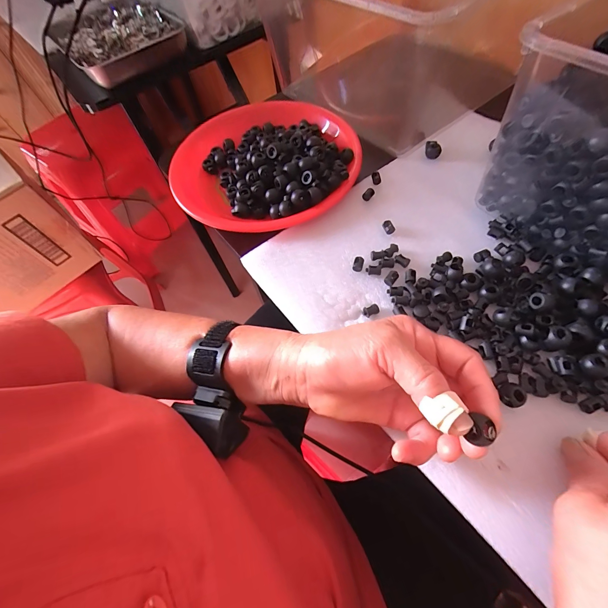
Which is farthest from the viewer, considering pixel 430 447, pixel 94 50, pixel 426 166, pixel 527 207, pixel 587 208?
pixel 94 50

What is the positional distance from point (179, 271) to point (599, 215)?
4.047 ft

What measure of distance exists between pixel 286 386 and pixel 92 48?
0.646m

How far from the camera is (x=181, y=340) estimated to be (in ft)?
0.879

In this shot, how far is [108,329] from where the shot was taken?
0.944 feet

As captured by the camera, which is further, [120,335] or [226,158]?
[226,158]

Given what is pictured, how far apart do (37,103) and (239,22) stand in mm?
972

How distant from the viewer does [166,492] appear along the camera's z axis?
171 mm

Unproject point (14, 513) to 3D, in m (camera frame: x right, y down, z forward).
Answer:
(-0.126, 0.091, 0.134)

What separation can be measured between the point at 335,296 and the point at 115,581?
0.766 ft

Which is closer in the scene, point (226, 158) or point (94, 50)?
point (226, 158)

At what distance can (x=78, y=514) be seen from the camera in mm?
145

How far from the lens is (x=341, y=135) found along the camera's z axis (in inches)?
14.78

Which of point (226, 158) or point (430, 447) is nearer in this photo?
point (430, 447)

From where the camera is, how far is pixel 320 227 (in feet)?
1.074

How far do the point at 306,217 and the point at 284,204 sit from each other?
2.9cm

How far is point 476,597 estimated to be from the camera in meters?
0.302

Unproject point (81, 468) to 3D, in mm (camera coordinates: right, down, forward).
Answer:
(-115, 85, 159)

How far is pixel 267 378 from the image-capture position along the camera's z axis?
23.5 centimetres

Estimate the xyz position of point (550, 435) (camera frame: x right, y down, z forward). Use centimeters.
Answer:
(17.8, 9.5, 22.2)

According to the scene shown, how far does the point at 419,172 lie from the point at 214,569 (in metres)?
0.408

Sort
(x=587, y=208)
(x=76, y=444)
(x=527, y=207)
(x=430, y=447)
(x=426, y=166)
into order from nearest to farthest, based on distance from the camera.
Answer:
(x=76, y=444), (x=430, y=447), (x=587, y=208), (x=527, y=207), (x=426, y=166)

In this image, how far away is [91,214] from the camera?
92.6 cm
